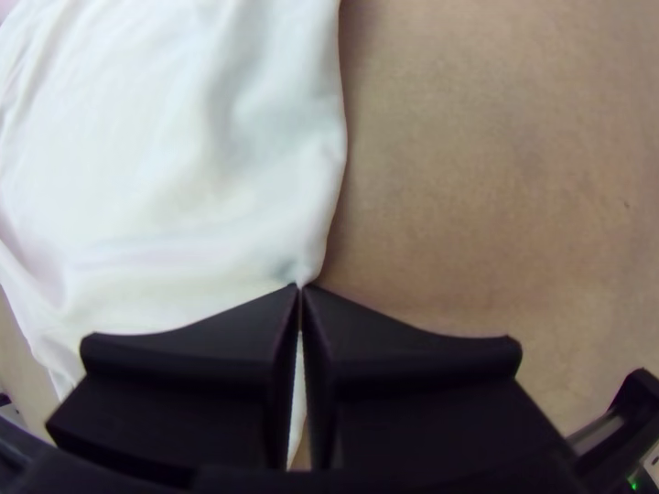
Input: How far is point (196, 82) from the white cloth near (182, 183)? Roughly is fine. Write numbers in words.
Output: Five centimetres
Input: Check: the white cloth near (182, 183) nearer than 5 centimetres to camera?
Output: No
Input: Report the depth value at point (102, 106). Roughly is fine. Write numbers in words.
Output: Fourteen centimetres
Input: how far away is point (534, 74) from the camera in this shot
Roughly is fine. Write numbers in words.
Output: Nine centimetres
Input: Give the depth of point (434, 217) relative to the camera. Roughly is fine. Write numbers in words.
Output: Eleven centimetres
